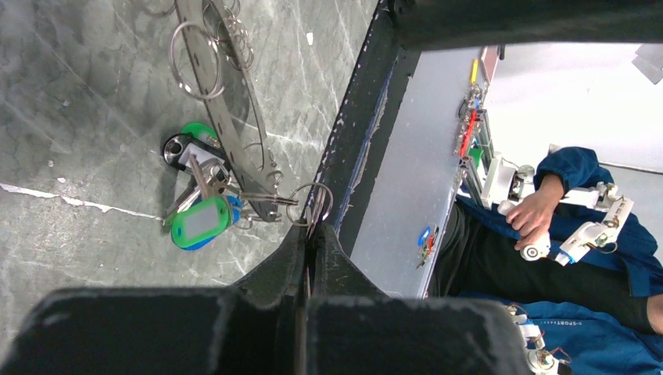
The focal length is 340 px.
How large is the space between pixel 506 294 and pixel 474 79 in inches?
25.99

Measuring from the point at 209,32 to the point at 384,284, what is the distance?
454 millimetres

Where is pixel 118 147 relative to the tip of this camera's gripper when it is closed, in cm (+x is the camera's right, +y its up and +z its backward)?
(-10.7, 4.0, -2.9)

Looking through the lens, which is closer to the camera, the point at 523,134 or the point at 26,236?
the point at 26,236

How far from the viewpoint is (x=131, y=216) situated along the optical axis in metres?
0.19

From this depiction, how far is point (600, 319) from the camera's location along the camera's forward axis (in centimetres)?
87.6

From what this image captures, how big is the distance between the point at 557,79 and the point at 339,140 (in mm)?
1470

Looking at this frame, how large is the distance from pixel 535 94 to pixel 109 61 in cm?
175.0

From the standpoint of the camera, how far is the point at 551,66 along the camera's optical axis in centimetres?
134.6

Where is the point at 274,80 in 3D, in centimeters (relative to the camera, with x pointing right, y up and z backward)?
(-4.3, 8.4, -25.7)

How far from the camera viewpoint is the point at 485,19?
92 mm

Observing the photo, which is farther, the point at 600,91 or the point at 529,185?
the point at 600,91

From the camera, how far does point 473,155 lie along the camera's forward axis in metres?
0.84

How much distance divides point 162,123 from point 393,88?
11.52 inches

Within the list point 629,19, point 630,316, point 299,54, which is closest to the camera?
point 629,19

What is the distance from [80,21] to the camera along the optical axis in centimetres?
15.3

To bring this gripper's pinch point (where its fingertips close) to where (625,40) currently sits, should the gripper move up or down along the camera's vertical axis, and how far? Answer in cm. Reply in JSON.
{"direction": "up", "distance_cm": 5.6}

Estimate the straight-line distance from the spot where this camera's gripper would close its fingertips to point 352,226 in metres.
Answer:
0.26

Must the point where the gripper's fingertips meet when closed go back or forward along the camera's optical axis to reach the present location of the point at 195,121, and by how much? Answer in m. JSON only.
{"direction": "forward", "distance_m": 0.063}

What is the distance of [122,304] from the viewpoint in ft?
0.11

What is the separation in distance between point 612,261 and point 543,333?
0.26 meters

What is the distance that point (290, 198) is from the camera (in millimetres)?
297

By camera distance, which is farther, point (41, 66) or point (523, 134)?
point (523, 134)

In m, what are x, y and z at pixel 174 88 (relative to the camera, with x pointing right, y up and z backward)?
(-0.091, 0.059, -0.196)

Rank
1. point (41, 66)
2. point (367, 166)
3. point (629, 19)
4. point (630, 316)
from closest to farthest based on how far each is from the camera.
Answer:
point (629, 19) → point (41, 66) → point (367, 166) → point (630, 316)

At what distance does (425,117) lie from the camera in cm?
53.0

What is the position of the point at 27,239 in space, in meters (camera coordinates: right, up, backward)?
(-0.141, -0.023, -0.156)
